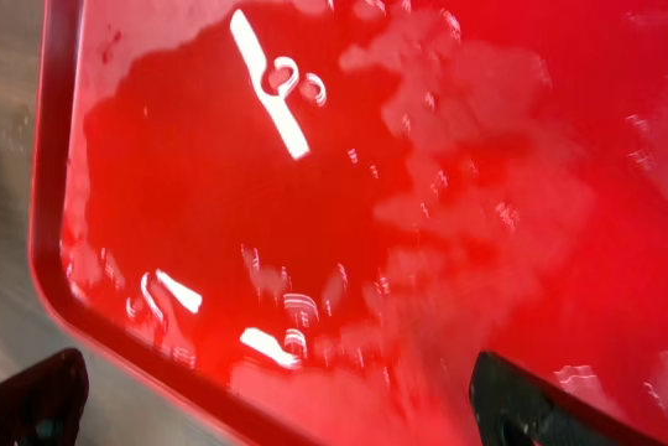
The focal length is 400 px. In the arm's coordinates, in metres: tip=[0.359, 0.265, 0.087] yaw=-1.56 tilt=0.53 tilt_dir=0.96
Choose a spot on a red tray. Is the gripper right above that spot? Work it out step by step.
Red tray: at (401, 193)
Spot straight below the gripper: (367, 277)
Offset right in the image ≈ 0.012 m
Offset up in the image ≈ 0.038 m
Image right, in the arm's axes = (cos(yaw), sin(yaw)) = (cos(-1.56), sin(-1.56)) = (0.011, -1.000)
Image up, in the arm's axes = (-sin(yaw), cos(yaw)) = (1.000, 0.011)
Move = offset right × image right + offset up × image up = 0.012 × (0.011, -1.000) + 0.038 × (1.000, 0.011) = (0.038, -0.012) m
Target = tip + move = (0.359, 0.265) + (0.038, -0.012) = (0.397, 0.253) m
Length of the move = √(0.038² + (-0.012)²) = 0.040 m
Lined up (within 0.02 m)? 0.040 ≥ 0.02, so no
